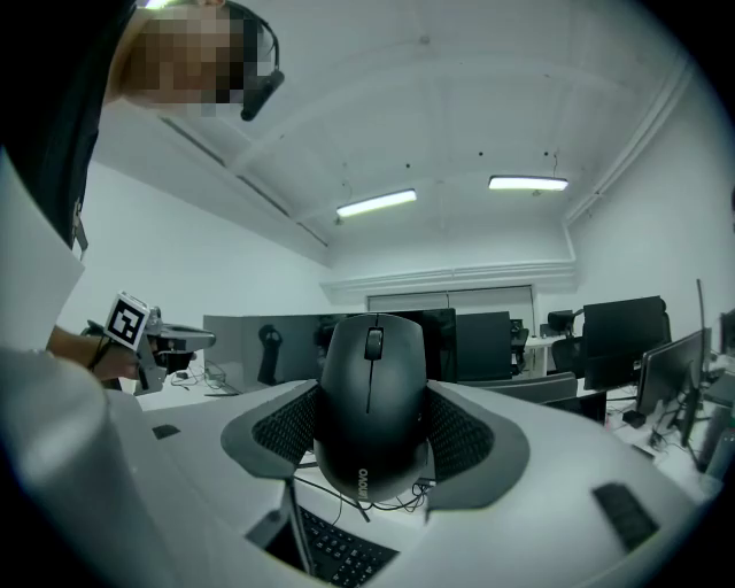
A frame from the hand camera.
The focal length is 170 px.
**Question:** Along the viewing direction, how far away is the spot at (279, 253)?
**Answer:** 9.1 feet

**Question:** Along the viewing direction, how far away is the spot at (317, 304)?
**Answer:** 11.7 feet

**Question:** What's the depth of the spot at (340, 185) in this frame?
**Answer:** 8.4 feet

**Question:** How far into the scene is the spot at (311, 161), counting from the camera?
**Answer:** 6.9 feet

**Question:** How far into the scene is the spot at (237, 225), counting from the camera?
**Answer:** 6.7 feet

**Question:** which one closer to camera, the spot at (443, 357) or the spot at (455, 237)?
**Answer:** the spot at (443, 357)

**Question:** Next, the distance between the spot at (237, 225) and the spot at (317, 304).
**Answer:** 6.9 feet

